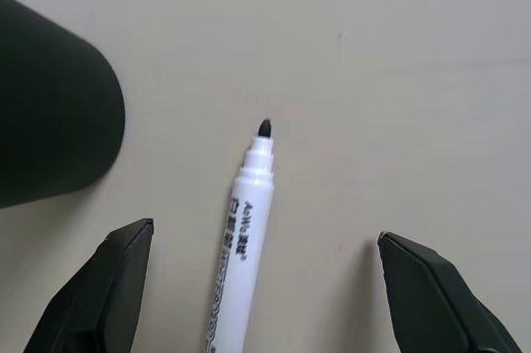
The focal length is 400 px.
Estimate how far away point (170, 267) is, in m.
0.15
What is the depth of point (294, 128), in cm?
13.4
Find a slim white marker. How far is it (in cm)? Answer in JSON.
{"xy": [233, 279], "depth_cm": 14.2}
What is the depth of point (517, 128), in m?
0.12
